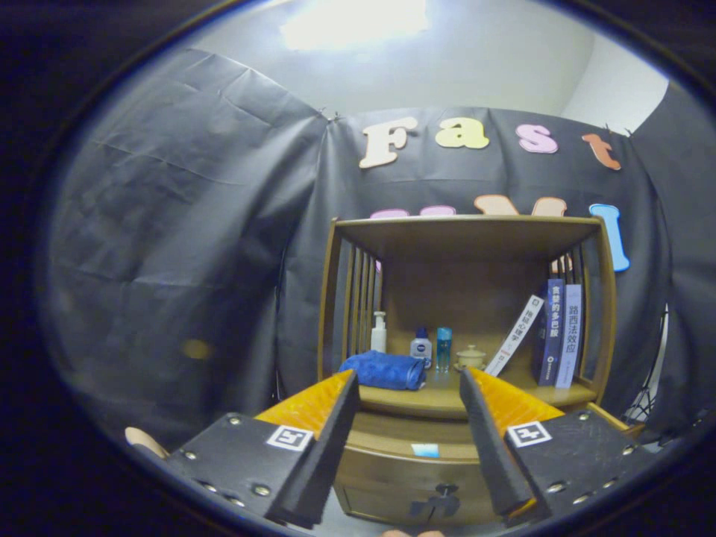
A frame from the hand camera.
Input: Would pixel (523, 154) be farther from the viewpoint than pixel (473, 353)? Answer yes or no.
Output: yes
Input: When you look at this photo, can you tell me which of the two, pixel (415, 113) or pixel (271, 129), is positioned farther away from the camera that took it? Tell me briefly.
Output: Probably pixel (415, 113).
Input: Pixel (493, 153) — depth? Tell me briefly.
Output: Maybe 77.2 cm.
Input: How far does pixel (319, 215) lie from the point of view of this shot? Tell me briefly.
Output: Looks like 96.1 cm.
